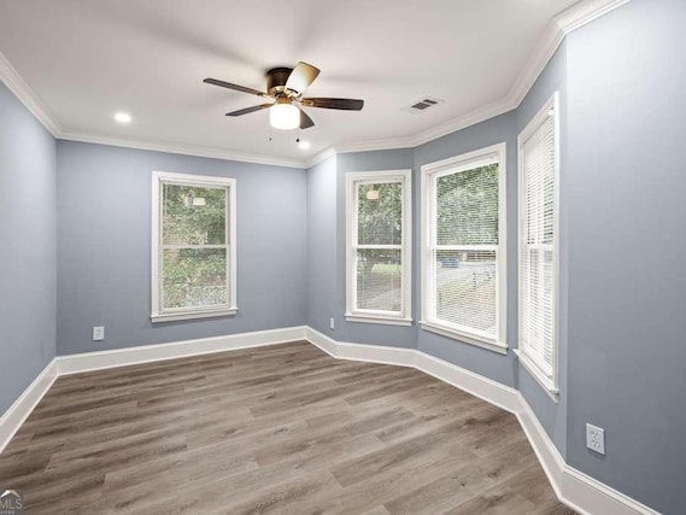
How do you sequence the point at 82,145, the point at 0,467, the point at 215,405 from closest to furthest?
the point at 0,467 → the point at 215,405 → the point at 82,145

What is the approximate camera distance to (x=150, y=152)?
406cm

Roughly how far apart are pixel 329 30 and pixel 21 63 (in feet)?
7.13

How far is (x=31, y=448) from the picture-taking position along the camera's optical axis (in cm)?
230

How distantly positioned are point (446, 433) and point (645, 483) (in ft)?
3.89

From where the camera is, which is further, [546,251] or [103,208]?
[103,208]

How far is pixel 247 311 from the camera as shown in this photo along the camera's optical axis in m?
4.71

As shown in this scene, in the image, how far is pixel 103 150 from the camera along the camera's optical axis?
12.5 ft

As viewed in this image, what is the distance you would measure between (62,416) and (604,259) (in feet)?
13.1

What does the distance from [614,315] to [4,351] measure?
3840mm

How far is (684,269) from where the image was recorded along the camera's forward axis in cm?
152

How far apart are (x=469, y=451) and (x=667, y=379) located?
4.18 ft

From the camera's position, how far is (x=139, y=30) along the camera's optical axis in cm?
197

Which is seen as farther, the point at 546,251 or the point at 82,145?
the point at 82,145

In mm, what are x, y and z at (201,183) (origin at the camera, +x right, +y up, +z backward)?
(-1858, 965, -4404)

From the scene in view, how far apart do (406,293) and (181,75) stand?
10.0 feet

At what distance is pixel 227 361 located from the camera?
4144 millimetres

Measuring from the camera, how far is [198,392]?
3263mm

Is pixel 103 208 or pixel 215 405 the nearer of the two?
pixel 215 405

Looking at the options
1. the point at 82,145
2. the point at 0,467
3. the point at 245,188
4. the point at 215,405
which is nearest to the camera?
the point at 0,467

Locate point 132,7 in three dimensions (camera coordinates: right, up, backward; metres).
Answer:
(-1.13, 1.33, -1.77)

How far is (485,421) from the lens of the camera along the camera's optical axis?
2.78 meters

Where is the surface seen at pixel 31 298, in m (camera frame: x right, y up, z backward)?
(-2.72, -0.36, -2.88)
